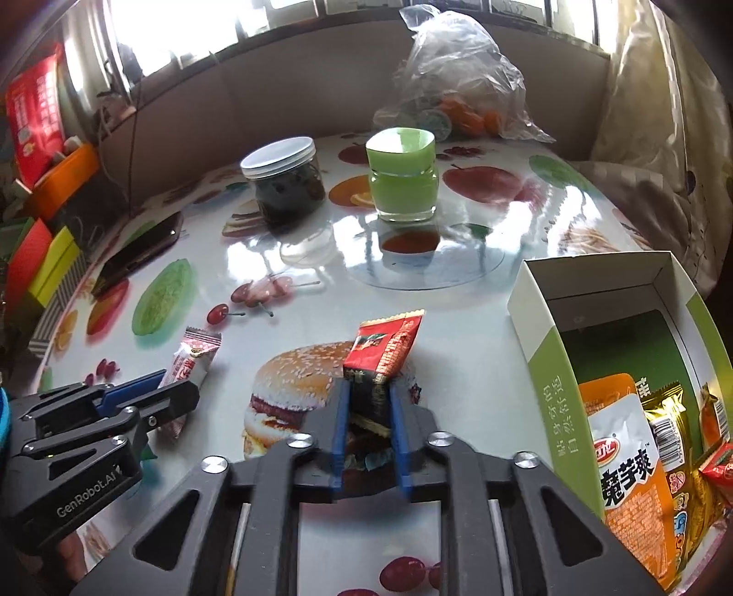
[request] hey which is further back, the point at x=386, y=151 or the point at x=512, y=365
Reply in plain English.
[reply] The farther one is the point at x=386, y=151.
[request] how far away is the point at x=512, y=365 from the point at x=364, y=376
Measure in cm. Round it. Reply in plain English.
[reply] About 8 centimeters, straight-line.
[request] Camera-wise, the point at x=335, y=133 or the point at x=364, y=376, which is closer? Reply in plain English.
[reply] Pretty sure it's the point at x=364, y=376.
[request] I'd like the distance from the camera to the point at x=128, y=258. Measure in cm. Round it. Reply in plain English.
[reply] The depth is 26 centimeters.
[request] Depth of the point at x=374, y=500 from the viewer in cm? Round it. Reply in plain English.
[reply] Approximately 10 centimeters.
[request] The point at x=224, y=139 is how far from the camera in cm? Round it. Reply in plain English.
[reply] Roughly 39 centimeters.
[request] What is the true 3D distance from the point at x=374, y=500 to the point at x=128, y=258 in cm? Round it. Reply in plain English.
[reply] About 37 centimeters.
